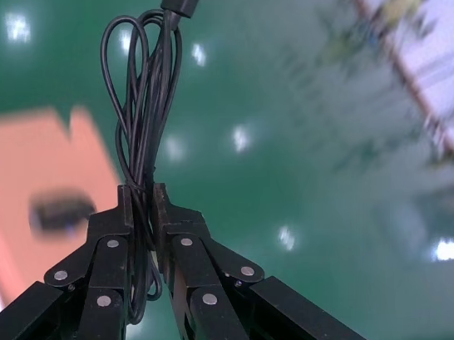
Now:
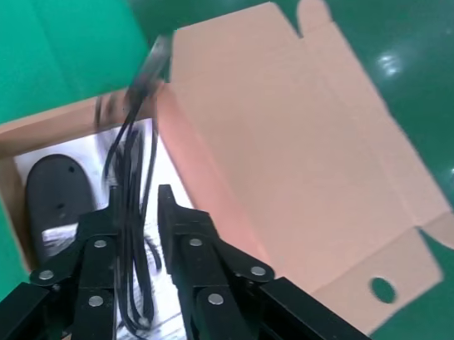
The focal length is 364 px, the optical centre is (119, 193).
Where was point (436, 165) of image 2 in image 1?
hidden
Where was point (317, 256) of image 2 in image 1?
hidden
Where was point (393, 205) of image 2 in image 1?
hidden
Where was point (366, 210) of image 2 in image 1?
hidden
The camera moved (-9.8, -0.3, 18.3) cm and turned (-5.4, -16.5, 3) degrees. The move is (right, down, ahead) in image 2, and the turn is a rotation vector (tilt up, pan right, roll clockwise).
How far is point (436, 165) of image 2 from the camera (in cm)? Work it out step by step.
Same point in image 1: hidden, so can't triangulate
Depth: about 40.9 cm
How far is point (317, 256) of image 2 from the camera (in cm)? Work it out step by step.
Same point in image 1: hidden, so can't triangulate
Depth: about 32.9 cm
